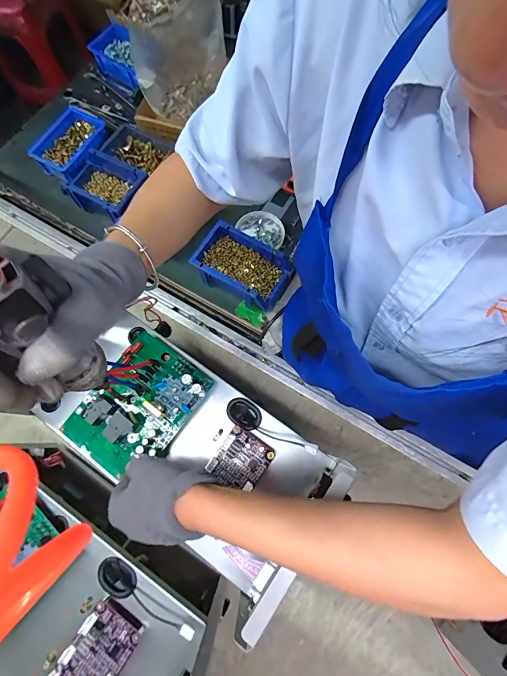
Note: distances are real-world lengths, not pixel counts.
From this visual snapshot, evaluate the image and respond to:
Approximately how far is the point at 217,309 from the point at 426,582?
0.52 metres

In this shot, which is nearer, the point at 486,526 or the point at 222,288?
the point at 486,526

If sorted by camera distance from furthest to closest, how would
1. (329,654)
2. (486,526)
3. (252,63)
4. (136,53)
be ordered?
(136,53), (329,654), (252,63), (486,526)

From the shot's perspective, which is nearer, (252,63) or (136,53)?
(252,63)

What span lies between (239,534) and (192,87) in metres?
0.86

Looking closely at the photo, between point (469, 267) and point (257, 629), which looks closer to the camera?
point (469, 267)

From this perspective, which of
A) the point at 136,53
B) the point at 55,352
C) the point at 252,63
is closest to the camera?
the point at 55,352

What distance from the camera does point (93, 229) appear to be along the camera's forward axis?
711 mm

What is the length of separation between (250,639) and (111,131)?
87.0 centimetres

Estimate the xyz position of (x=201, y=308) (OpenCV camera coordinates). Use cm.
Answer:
(-10.2, -5.8, 66.9)

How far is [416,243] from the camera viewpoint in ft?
0.70

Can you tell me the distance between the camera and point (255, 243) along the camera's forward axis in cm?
61.6

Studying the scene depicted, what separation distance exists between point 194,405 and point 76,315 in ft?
0.83

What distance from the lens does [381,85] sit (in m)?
0.19

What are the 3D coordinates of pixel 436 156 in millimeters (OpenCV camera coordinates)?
(101, -100, 187)

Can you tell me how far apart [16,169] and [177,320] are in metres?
0.50

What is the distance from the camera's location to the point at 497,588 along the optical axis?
20.1 cm

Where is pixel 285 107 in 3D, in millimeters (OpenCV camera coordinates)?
(24, -169, 249)

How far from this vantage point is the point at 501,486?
201mm

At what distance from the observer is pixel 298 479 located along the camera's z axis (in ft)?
1.47

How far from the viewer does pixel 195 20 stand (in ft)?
2.18

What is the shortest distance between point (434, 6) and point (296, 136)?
123 millimetres

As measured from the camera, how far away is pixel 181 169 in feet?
1.13
